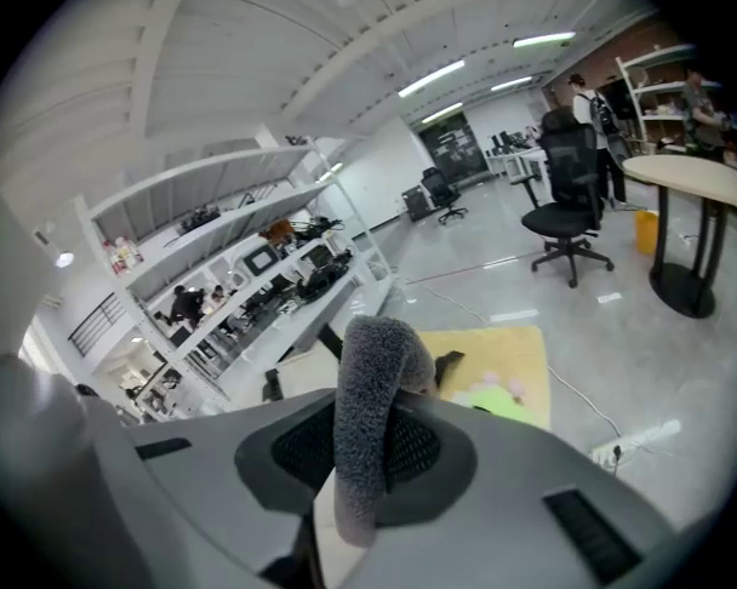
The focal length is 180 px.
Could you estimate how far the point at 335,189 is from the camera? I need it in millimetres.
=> 4956
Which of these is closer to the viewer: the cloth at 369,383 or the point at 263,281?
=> cloth at 369,383
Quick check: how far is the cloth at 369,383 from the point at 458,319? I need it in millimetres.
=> 1485
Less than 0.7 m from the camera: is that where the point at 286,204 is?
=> No
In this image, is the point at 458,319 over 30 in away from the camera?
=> Yes
